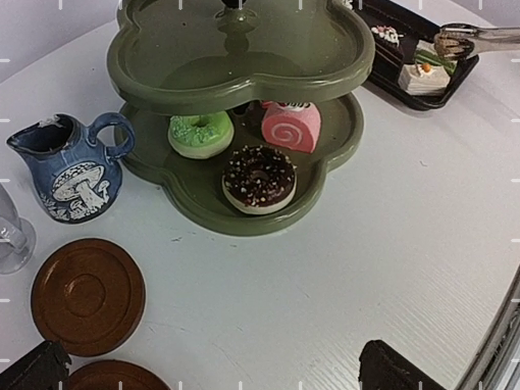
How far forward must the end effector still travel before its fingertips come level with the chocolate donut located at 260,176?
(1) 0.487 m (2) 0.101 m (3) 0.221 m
(3)
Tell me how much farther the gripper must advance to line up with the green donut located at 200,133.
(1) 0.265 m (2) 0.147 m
(1)
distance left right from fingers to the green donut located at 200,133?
0.016 m to the left.
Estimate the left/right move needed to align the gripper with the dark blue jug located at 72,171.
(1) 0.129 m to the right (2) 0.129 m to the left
(2)
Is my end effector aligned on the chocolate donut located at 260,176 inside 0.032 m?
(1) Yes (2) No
(2)
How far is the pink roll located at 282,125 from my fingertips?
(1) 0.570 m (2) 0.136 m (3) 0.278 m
(3)
